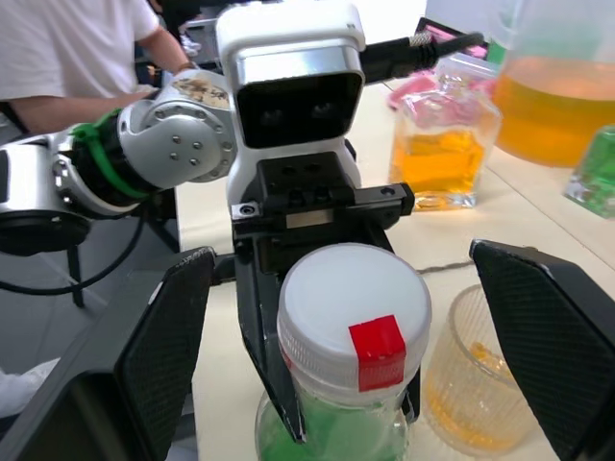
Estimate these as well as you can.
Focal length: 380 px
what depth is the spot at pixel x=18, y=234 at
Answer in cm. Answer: 24.3 cm
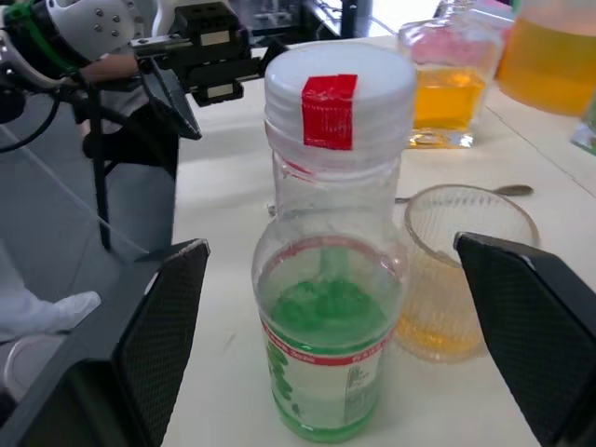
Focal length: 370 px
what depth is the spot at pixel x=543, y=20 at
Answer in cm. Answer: 43.3 cm
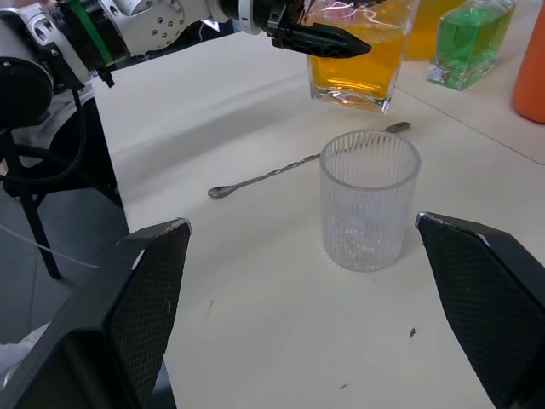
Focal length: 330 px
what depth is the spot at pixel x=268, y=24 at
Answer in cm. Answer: 30.1 cm
